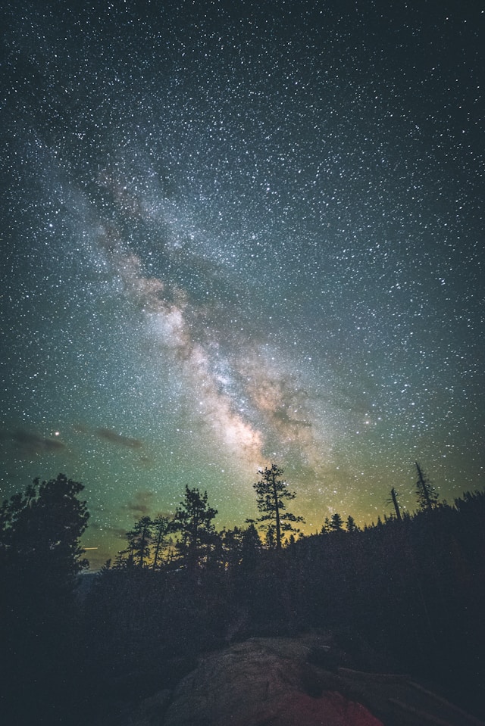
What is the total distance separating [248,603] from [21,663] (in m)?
21.9

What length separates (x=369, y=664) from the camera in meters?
19.5

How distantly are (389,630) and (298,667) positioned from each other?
1273 cm

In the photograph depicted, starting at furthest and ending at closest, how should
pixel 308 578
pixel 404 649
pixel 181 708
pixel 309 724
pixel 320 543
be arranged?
pixel 320 543 → pixel 308 578 → pixel 404 649 → pixel 181 708 → pixel 309 724

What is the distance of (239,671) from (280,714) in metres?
5.45

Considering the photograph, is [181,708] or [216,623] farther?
[216,623]

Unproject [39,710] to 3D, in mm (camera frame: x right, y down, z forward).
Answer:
(-9714, 16669, 13656)

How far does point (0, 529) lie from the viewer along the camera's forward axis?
1766 centimetres

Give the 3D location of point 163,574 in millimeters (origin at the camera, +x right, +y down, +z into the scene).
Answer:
(-9857, 26316, 35469)

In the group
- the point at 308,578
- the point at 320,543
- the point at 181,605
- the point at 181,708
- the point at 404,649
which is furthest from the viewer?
the point at 320,543

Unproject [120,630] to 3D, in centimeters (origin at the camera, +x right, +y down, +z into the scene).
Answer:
(-1082, 2387, 2536)

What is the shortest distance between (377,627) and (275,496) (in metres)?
13.9

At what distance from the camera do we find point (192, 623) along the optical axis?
27.8 metres

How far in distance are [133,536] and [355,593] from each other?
2859cm

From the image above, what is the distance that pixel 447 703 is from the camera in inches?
605

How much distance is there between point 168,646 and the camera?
80.1 feet

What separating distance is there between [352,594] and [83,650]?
27.3m

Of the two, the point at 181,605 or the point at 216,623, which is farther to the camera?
the point at 181,605

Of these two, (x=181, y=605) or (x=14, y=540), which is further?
(x=181, y=605)

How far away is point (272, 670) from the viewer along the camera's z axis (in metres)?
15.7

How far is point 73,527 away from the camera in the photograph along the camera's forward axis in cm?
2061

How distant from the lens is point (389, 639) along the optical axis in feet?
75.5

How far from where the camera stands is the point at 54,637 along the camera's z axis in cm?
1495
